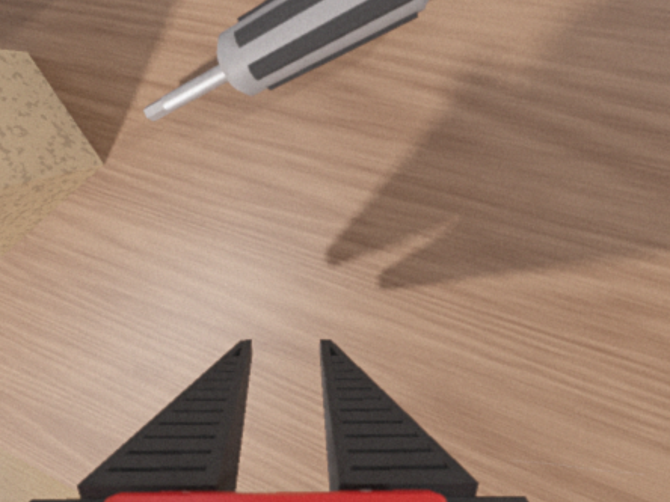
[request] Find the distance between point (x=494, y=243) and the camera. No need to be exact.
[reply] 14 cm.
[request] What is the distance between the camera and the screwdriver seen at (x=317, y=18)? No need to be exact.
[reply] 10 cm.
[request] Say how far point (x=494, y=243) is from the screwdriver seen at (x=317, y=18). No need to be exact.
[reply] 10 cm.
[request] does point (x=198, y=11) sit further than 10 cm away from the lens
Reply YES or NO.
[reply] YES.
[request] the depth at point (x=263, y=296)? No need to be exact.
[reply] 17 cm.
[request] how far away is point (x=408, y=241) from the camera in this shot
No need to be exact.
[reply] 15 cm.
[request] Of the two, point (x=85, y=68) and point (x=127, y=293), which one is farther back?
[reply] Point (x=127, y=293).
[request] How far does point (x=198, y=11) sit from point (x=408, y=241)? No need to be exact.
[reply] 12 cm.
